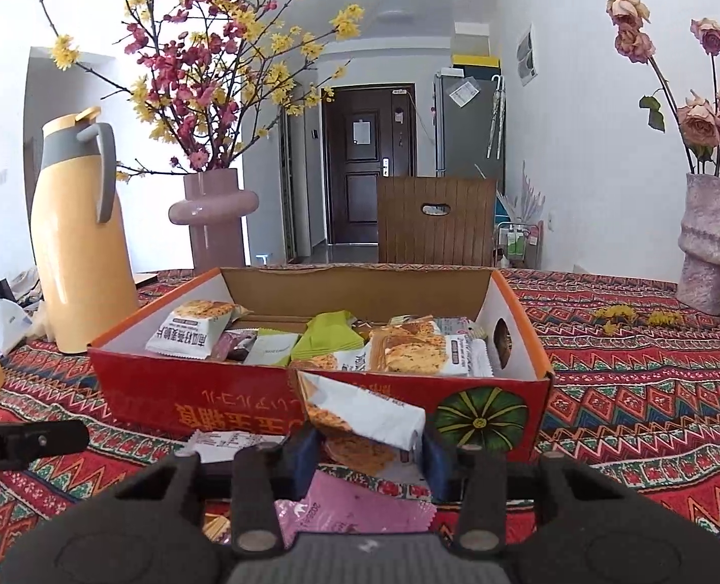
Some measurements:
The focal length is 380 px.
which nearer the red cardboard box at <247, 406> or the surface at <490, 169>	The red cardboard box at <247, 406>
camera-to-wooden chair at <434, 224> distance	119 cm
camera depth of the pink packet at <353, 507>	16 cm
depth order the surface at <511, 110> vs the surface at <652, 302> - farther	The surface at <511, 110>
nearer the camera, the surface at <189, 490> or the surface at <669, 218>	The surface at <189, 490>
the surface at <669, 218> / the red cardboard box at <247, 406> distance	107 cm
